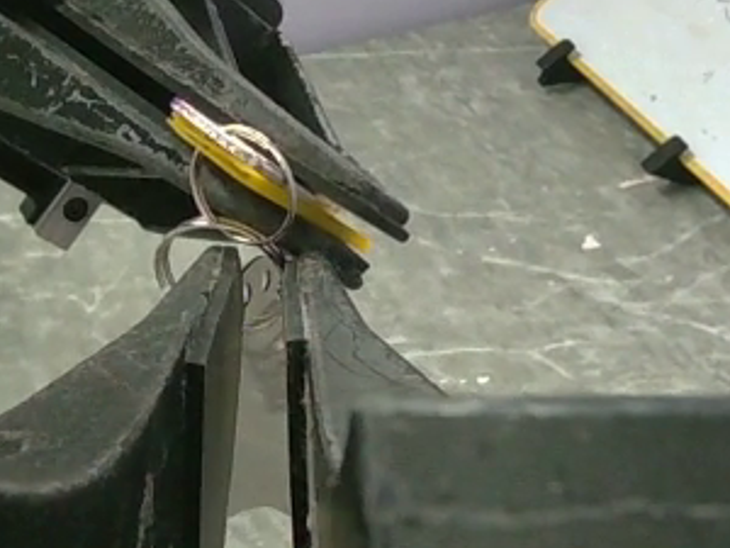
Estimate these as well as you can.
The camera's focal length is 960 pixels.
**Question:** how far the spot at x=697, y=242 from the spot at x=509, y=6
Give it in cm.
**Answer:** About 37.9 centimeters apart.

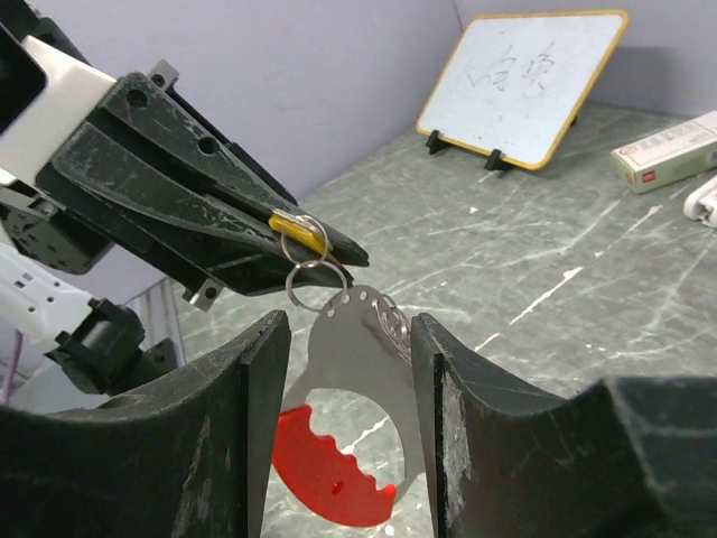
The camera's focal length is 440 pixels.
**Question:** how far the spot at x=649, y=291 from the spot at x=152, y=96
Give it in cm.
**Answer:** About 41.9 centimeters apart.

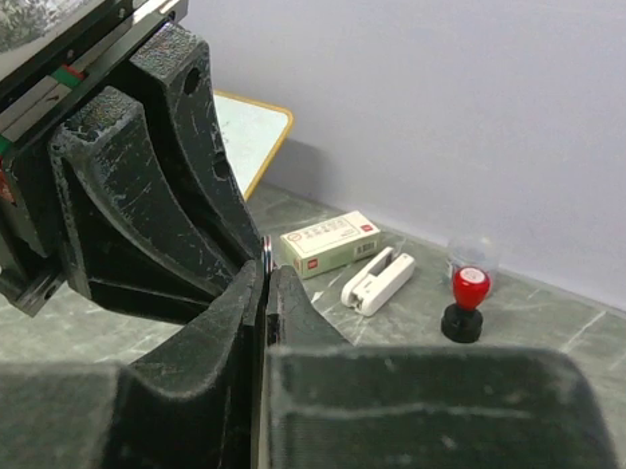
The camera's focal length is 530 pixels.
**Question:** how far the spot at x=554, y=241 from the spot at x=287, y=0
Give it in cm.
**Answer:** About 44.9 centimeters apart.

